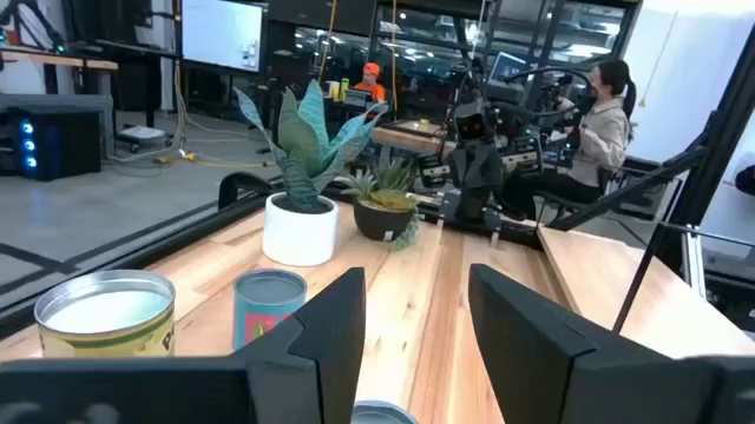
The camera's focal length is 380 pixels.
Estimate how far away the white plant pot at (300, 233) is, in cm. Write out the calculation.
Actual size ~ 9.6 cm
Edges: (264, 228), (336, 232)
Size in pixels = sqrt((336 - 264)**2 + (232 - 228)**2) = 72 px
Distance from the camera = focal length * actual size / size in pixels = 380 * 9.6 / 72 = 50.7 cm
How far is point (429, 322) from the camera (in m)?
0.437
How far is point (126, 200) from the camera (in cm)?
277.8
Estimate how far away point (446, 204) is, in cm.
79.6
